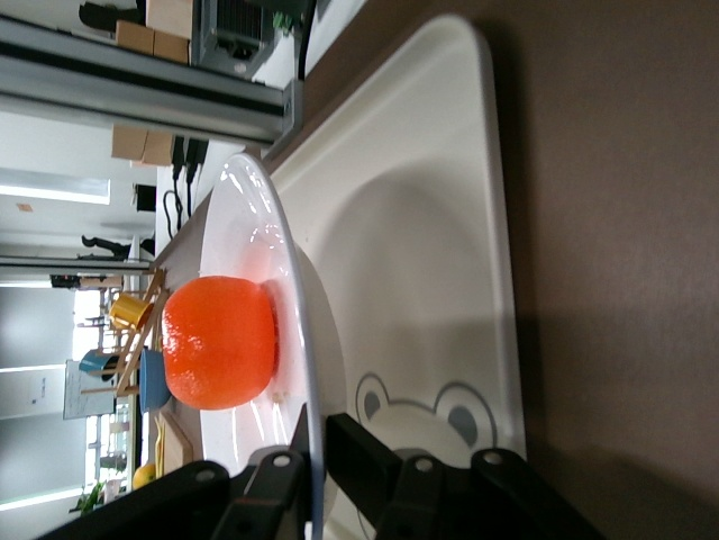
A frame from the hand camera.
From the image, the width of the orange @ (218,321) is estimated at 5 centimeters.
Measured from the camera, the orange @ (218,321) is 21 centimeters away.
